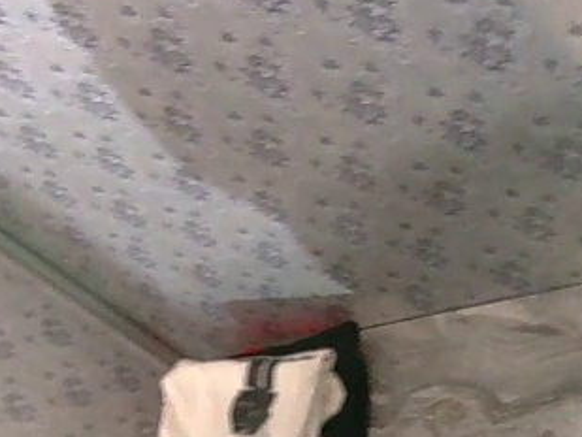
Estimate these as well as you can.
1. Find the distance between the point at <294, 93> and the camera. Answer in a sentence.
The depth is 648 mm.
2. Distance of the point at <294, 93> relative to the point at <51, 115>? Tell me briefly.
Just about 269 mm.
3. How far away does the point at <112, 296> sit from the point where this was shot? Tell me briefly.
Depth: 1034 mm.
